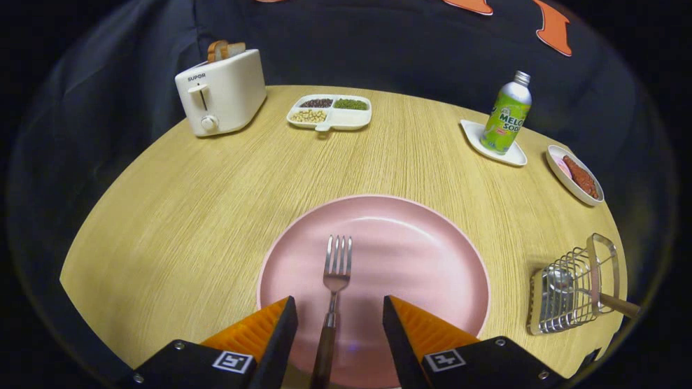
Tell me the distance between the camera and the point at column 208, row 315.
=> Approximately 15.8 centimeters
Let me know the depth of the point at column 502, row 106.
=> Approximately 30.0 centimeters
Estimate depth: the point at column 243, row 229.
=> Approximately 23.4 centimeters
